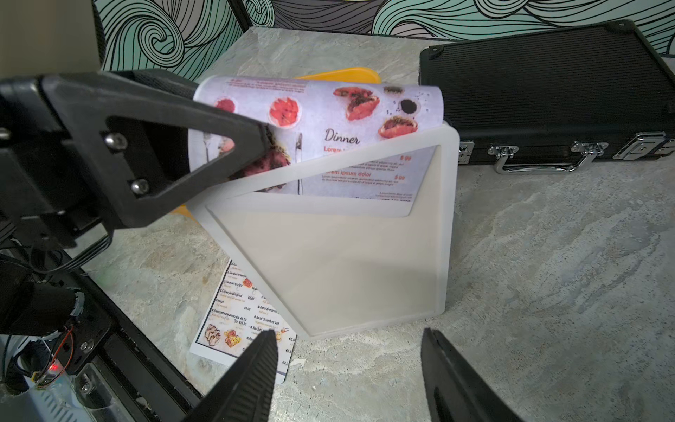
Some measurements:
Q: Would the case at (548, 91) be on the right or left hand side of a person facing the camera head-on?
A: left
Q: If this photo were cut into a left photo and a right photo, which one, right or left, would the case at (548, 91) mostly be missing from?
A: left
